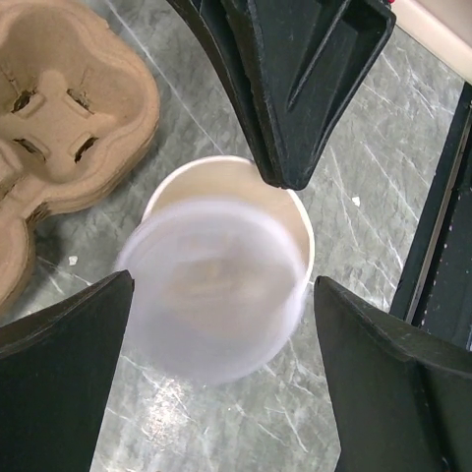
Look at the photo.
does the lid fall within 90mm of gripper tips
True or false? true
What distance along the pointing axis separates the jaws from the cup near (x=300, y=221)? 54mm
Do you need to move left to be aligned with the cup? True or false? false
